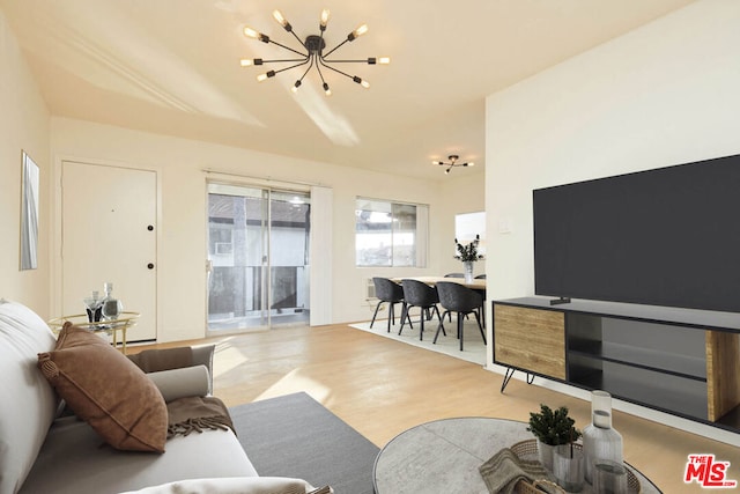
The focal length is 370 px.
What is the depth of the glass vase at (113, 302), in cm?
263.1
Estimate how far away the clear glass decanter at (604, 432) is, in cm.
102.0
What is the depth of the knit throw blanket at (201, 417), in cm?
142.4
